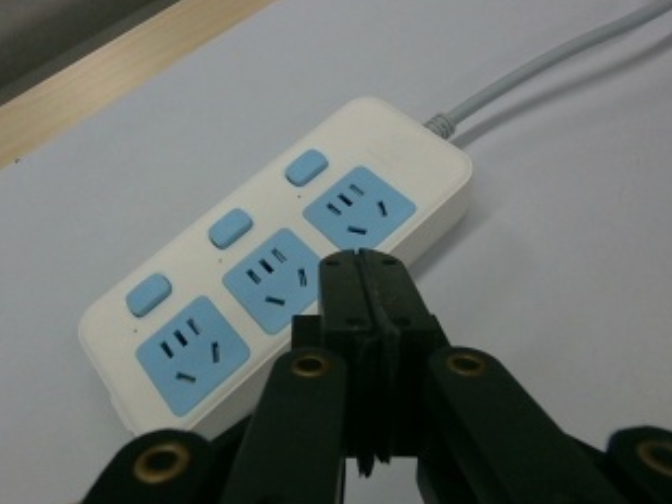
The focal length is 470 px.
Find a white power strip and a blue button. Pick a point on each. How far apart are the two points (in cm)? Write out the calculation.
White power strip: at (366, 187), depth ~ 19.6 cm
Blue button: at (312, 164), depth ~ 20.6 cm
Difference in the image plane ~ 2.6 cm
Depth difference = 20.6 - 19.6 = 1.0 cm
Total distance = sqrt(difference in the image plane**2 + depth difference**2) = sqrt(2.6**2 + 1.0**2) = 2.8 cm
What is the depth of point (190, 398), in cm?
16.6
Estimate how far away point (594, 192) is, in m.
0.213
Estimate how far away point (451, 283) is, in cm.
20.4
